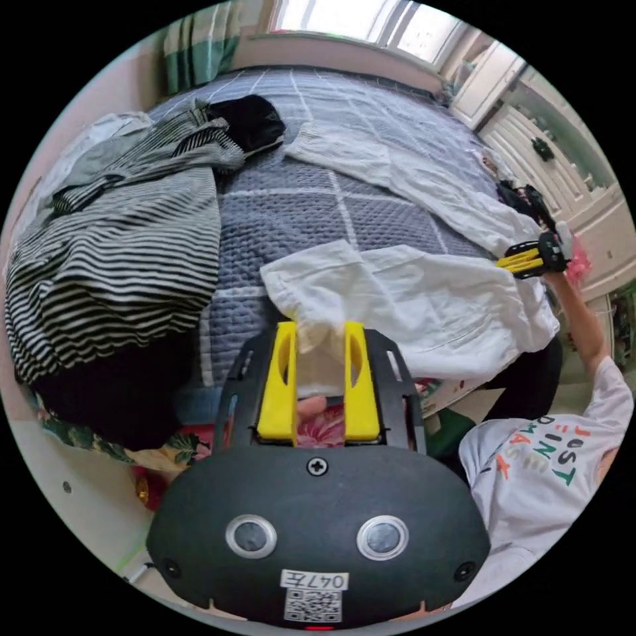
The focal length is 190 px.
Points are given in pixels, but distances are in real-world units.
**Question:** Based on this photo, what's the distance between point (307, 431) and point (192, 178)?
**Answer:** 12.0 inches.

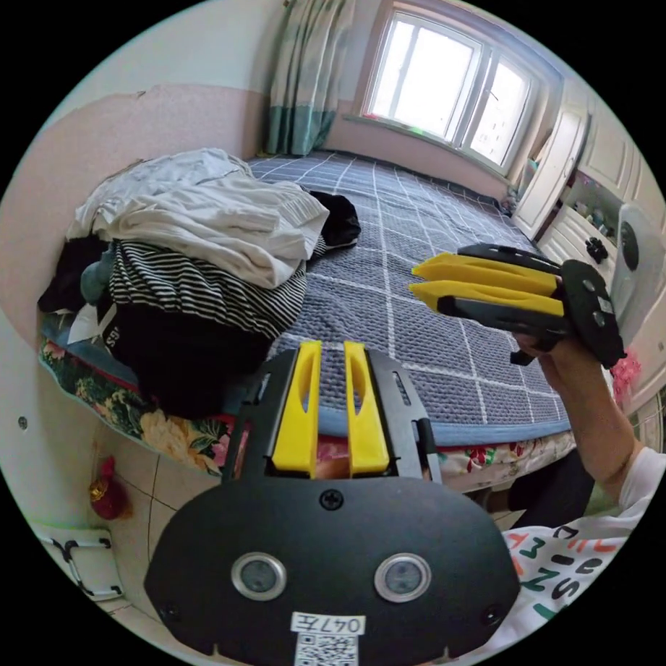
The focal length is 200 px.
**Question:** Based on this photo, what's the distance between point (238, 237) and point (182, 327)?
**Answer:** 4.8 inches.

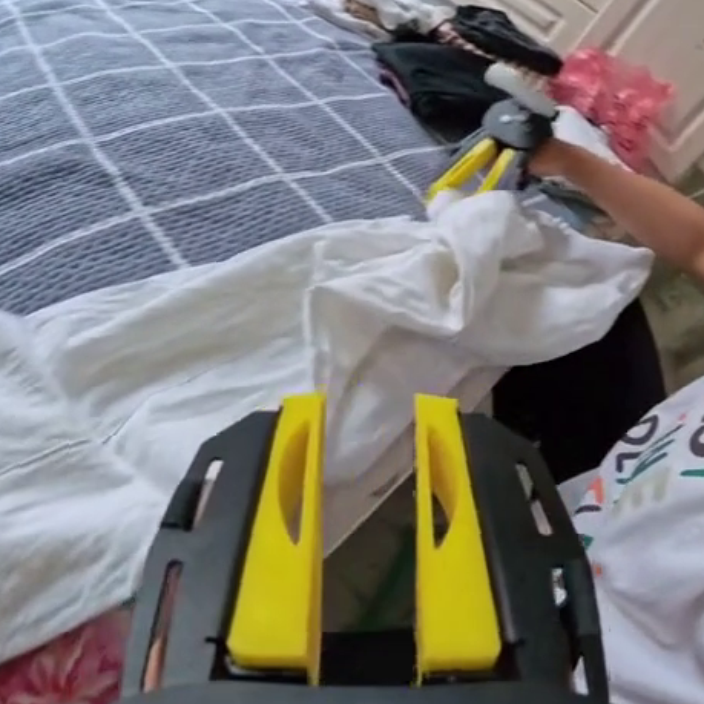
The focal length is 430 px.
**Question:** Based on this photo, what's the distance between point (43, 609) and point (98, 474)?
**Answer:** 3.8 inches.

